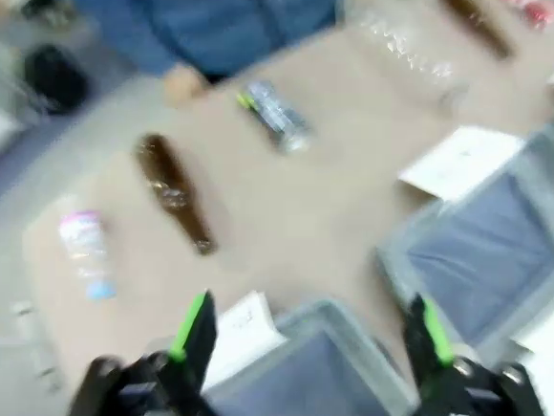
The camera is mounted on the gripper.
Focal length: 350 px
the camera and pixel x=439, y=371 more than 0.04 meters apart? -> yep
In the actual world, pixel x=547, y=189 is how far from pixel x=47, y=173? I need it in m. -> 1.98 meters
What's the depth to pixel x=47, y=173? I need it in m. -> 1.54 meters
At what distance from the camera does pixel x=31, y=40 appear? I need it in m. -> 1.62 meters
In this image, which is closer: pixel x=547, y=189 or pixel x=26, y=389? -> pixel x=547, y=189
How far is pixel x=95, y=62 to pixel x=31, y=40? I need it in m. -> 0.57 meters
